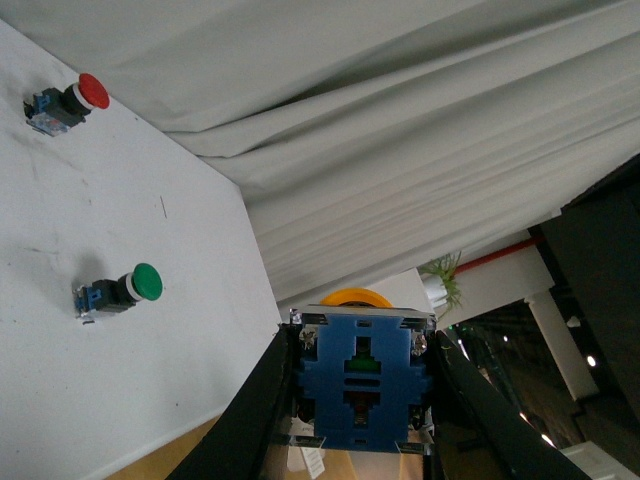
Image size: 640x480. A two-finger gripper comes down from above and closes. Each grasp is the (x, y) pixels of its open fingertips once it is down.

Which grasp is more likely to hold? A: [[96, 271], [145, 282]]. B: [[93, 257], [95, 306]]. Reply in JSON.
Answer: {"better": "A", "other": "misses"}

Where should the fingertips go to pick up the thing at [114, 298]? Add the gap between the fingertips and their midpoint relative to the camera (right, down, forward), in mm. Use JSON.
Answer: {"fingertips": [[111, 263], [137, 318]], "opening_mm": 59, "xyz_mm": [-191, 44, 386]}

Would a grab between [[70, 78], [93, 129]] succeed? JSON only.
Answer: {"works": true}

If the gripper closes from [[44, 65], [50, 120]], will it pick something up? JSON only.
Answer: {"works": false, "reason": "slips"}

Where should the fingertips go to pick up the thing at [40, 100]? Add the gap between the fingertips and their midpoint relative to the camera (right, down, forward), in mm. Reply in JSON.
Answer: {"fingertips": [[43, 80], [100, 127]], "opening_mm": 71, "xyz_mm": [-259, -147, 415]}

